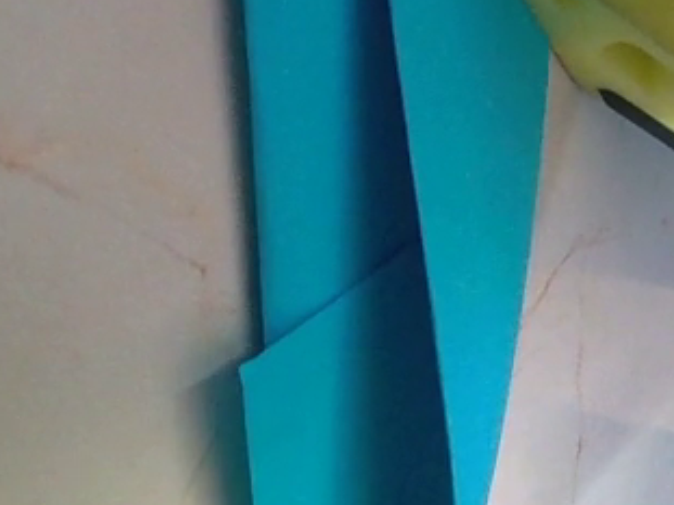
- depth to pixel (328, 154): 0.07 meters.
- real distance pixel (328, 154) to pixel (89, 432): 0.03 meters.
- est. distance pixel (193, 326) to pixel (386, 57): 0.03 meters.
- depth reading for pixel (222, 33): 0.07 meters.
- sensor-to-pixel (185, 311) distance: 0.07 meters.
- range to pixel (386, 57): 0.08 meters.
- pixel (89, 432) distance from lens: 0.06 meters.
